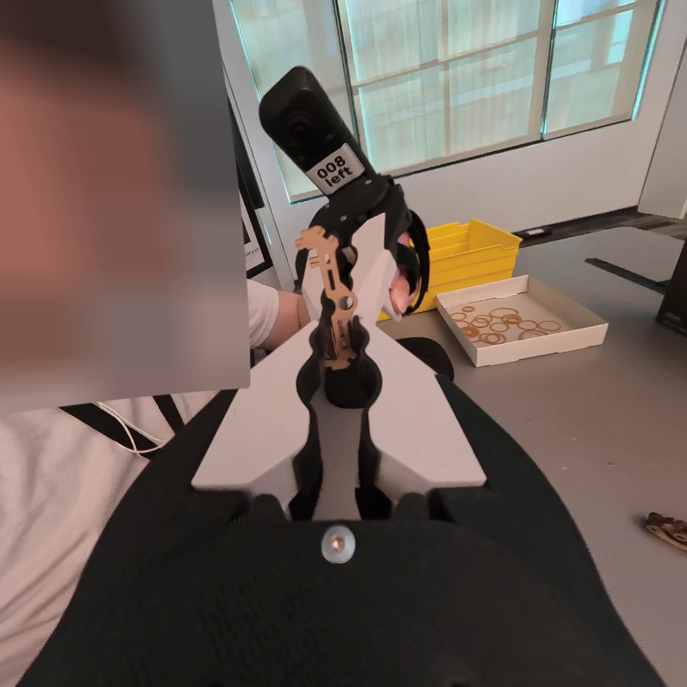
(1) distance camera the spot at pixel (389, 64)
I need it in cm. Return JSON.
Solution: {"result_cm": 220.6}
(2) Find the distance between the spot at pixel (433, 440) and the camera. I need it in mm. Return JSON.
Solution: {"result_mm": 73}
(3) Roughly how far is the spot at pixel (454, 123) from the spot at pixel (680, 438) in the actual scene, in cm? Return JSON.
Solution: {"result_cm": 295.0}
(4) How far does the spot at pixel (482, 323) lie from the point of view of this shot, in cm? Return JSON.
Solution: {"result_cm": 48.8}
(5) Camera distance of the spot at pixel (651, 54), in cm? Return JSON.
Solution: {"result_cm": 215.5}
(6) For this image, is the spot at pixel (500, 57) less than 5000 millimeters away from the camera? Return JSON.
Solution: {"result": true}
